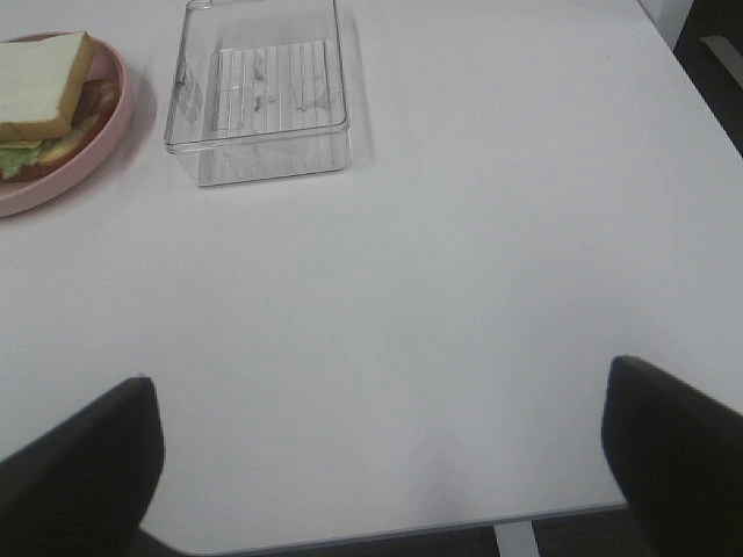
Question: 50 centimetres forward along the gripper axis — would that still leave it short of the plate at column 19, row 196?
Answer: no

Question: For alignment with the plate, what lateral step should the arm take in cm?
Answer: left by 24.6 centimetres

